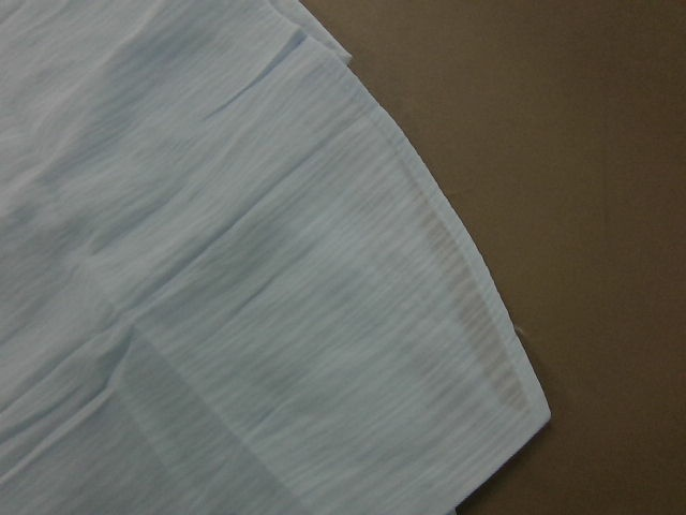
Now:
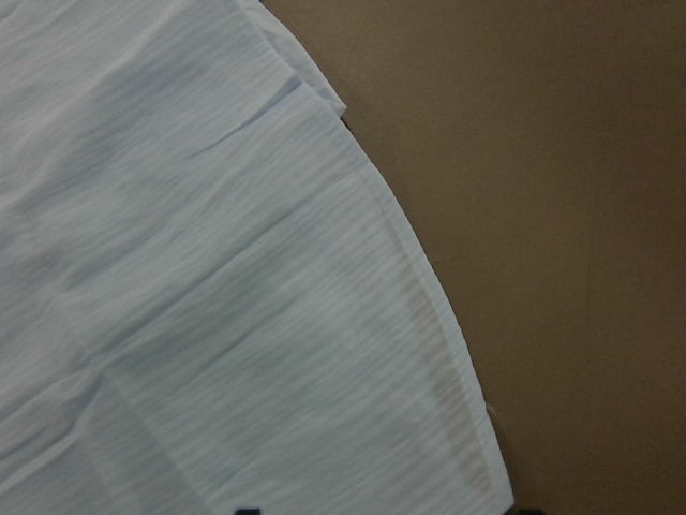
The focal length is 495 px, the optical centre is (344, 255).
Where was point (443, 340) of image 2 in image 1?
[465, 268]
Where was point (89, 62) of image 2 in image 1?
[101, 39]
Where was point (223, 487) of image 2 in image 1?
[259, 426]
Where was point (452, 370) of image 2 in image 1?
[477, 296]
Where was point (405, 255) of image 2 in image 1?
[421, 191]
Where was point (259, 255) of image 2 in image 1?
[278, 204]
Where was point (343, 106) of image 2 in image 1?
[349, 55]
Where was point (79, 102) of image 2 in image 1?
[94, 76]
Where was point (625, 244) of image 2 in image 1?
[639, 159]
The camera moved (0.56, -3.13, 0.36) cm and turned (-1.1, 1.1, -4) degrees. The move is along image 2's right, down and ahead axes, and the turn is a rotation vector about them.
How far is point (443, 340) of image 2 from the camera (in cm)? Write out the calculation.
In image 1: (465, 268)
Lens distortion: small
With the camera's turn undone = (465, 268) rotated by (1.1, -1.1, 4) degrees = (454, 266)
Parallax in y = 266 - 340 = -74 px
Pixels from centre = 266 - 255 = 11 px
Depth = (focal length · move down - pixels from centre · move ahead) / parallax = (495 · (-3.13) - 11 · 0.36) / (-74) = (-1549.35 - 3.96) / (-74) = -1553.31 / (-74) = 21.0 cm
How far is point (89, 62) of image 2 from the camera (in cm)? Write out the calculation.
In image 1: (101, 39)
Lens distortion: small
With the camera's turn undone = (101, 39) rotated by (1.1, -1.1, 4) degrees = (103, 8)
Parallax in y = 8 - 62 = -54 px
Pixels from centre = 8 - 255 = -247 px
Depth = (focal length · move down - pixels from centre · move ahead) / parallax = (495 · (-3.13) - (-247) · 0.36) / (-54) = (-1549.35 - (-88.92)) / (-54) = -1460.43 / (-54) = 27.0 cm
